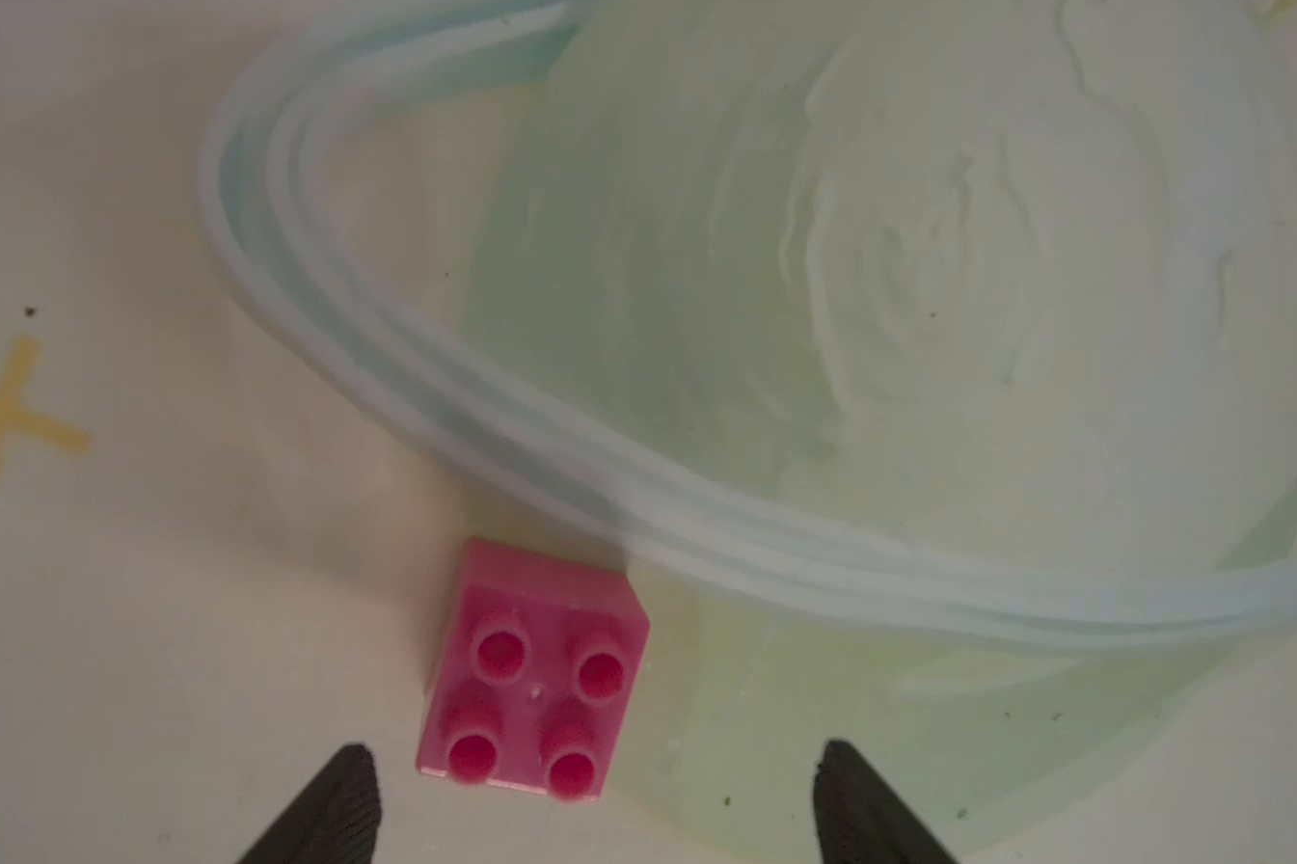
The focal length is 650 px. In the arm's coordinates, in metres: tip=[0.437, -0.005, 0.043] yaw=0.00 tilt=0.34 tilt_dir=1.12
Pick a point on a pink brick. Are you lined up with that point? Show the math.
Pink brick: at (533, 672)
Going straight down, the gripper lands at: (593, 733)
Offset right in the picture ≈ -0.010 m
Offset up in the picture ≈ 0.009 m
Picture right, in the arm's axes = (cos(yaw), sin(yaw)) = (cos(0.00), sin(0.00)) = (1.000, 0.000)
Picture up, in the arm's axes = (-sin(yaw), cos(yaw)) = (0.000, 1.000)
Move = offset right * picture right + offset up * picture up = -0.010 * (1.000, 0.000) + 0.009 * (0.000, 1.000) = (-0.010, 0.009) m
New position = tip + move = (0.437, -0.005) + (-0.010, 0.009) = (0.427, 0.004) m
Length of the move = sqrt((-0.010)^2 + 0.009^2) = 0.013 m
Lined up (within 0.02 m)? 0.013 < 0.02, so yes
